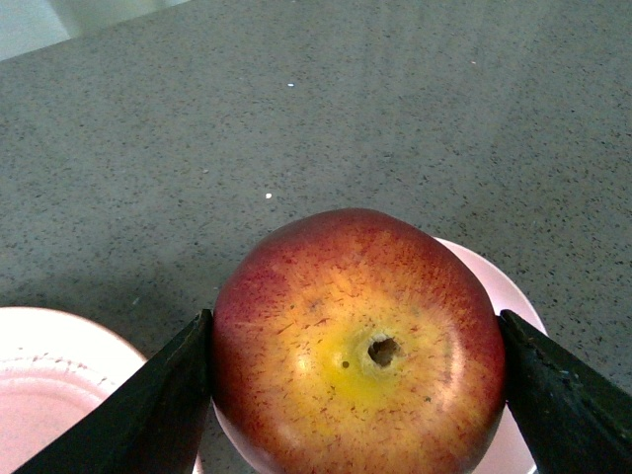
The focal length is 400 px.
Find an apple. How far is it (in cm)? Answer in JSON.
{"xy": [358, 350], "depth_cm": 7.8}
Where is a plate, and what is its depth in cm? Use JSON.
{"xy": [64, 362], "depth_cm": 19.9}
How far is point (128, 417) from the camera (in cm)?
6.5
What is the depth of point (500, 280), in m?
0.20
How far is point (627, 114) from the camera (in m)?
0.32
